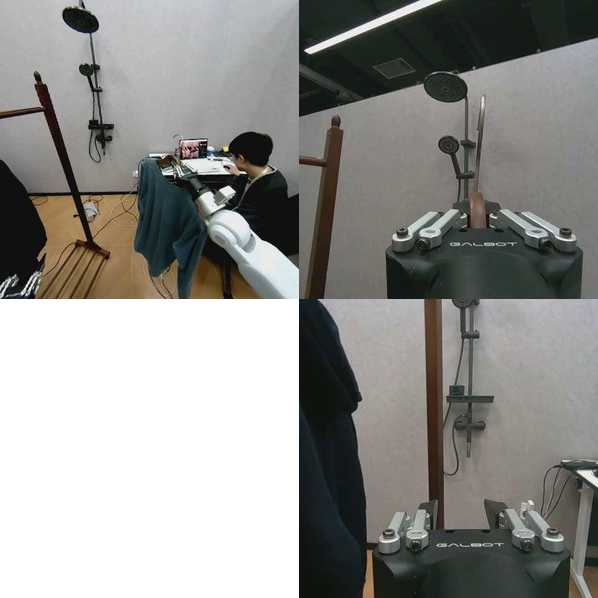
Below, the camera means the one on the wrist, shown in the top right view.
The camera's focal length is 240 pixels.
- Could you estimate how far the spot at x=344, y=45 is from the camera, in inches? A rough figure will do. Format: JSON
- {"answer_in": 156}
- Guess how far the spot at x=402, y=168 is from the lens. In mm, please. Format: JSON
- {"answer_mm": 1724}
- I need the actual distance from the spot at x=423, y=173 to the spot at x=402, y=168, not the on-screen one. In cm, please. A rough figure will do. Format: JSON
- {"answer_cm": 18}
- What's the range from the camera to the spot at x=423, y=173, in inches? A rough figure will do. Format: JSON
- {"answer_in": 64}
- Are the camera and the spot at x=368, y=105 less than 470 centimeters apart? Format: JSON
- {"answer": true}
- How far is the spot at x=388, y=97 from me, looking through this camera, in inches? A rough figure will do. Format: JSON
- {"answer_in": 77}
